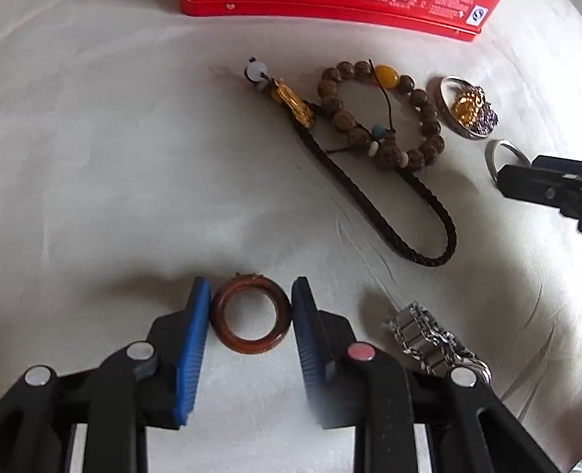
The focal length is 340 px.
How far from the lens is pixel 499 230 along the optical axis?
0.173 metres

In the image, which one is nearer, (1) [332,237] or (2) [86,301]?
(2) [86,301]

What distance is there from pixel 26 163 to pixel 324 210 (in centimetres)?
15.0

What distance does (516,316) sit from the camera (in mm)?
160

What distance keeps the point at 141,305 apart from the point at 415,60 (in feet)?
0.727

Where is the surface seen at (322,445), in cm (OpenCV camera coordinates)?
(1.6, 8.8, 12.5)

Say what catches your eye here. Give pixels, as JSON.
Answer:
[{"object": "brown ring", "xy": [251, 314]}, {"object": "metal link chain", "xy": [428, 336]}]

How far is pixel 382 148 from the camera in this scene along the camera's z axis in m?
0.158

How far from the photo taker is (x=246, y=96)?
0.542 ft

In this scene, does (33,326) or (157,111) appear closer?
(33,326)

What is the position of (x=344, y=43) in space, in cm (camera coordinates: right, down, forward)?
(3.7, -12.1, 19.3)

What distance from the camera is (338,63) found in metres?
0.186

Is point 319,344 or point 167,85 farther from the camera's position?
point 167,85

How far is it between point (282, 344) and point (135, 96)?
14.0 cm

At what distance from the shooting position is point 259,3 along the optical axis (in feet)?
0.585

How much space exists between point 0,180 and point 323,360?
17.0 centimetres

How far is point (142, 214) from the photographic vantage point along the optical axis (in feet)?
0.451

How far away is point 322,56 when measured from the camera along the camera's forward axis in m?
0.186
